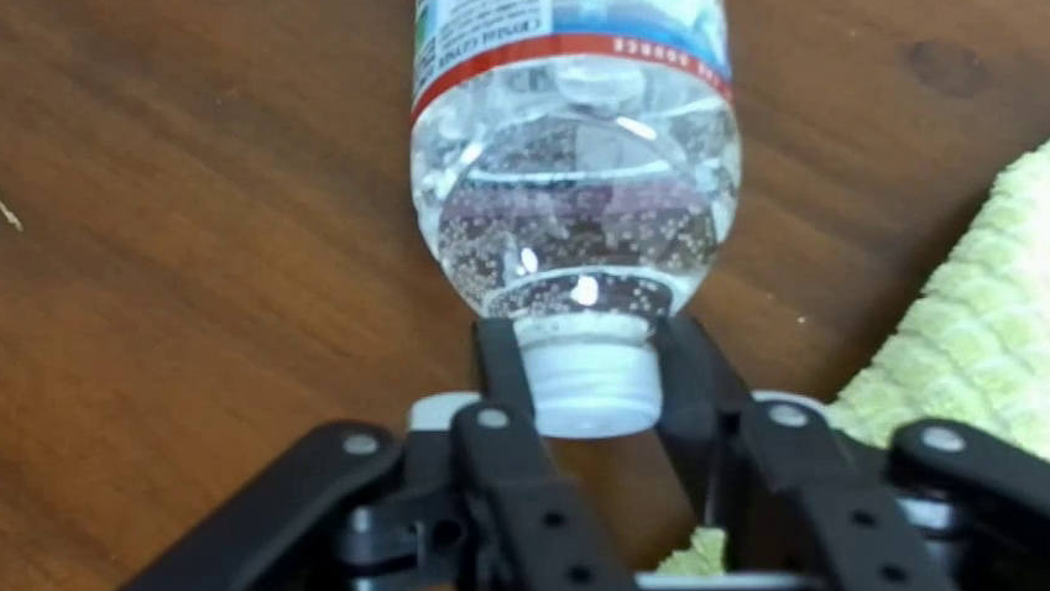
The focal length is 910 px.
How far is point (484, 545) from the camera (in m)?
0.101
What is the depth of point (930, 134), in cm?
23.2
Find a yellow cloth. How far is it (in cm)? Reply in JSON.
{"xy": [1048, 348], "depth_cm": 17.0}
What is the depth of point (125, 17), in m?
0.230
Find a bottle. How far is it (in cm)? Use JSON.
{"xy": [575, 131], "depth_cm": 15.5}
